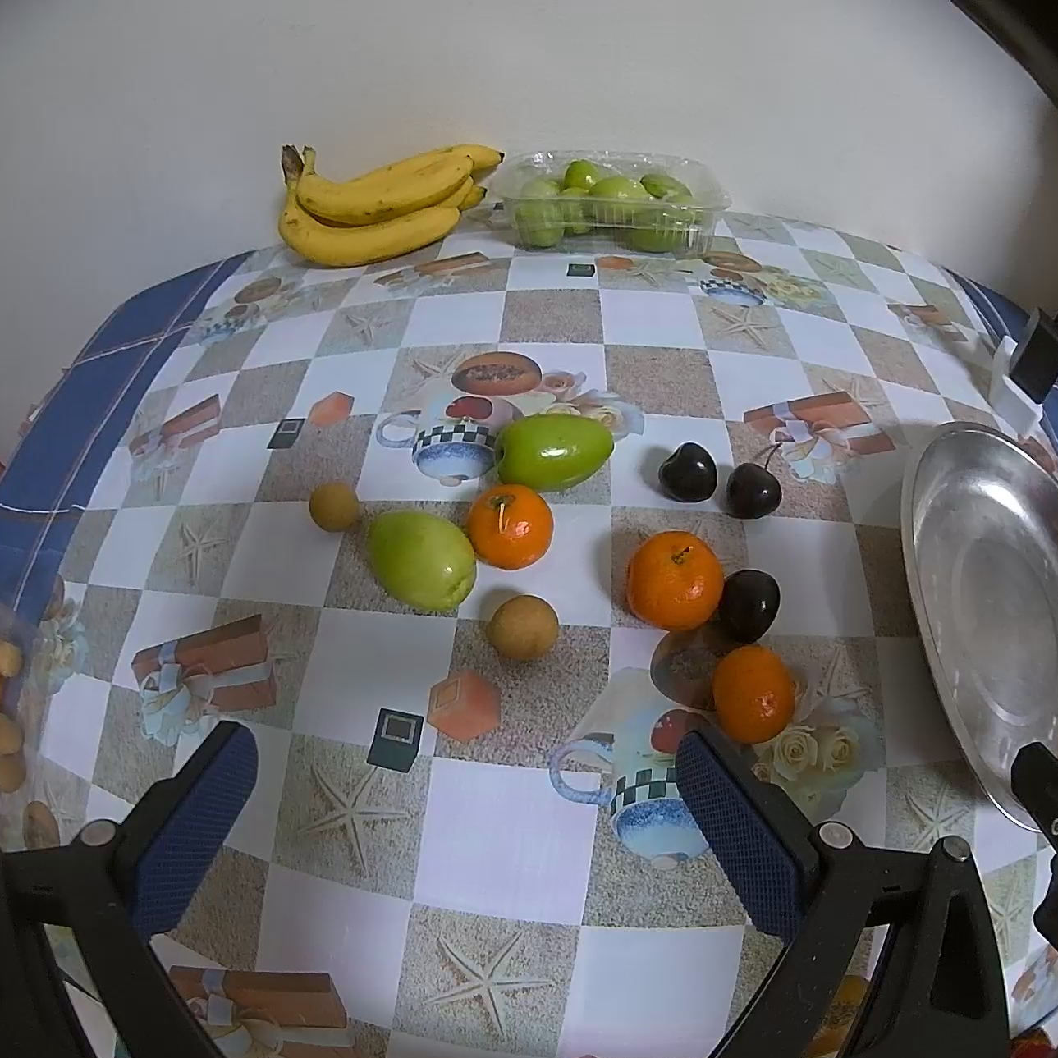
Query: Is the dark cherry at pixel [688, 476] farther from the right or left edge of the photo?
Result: Left.
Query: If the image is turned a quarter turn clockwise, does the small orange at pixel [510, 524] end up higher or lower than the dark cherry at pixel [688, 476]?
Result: Higher.
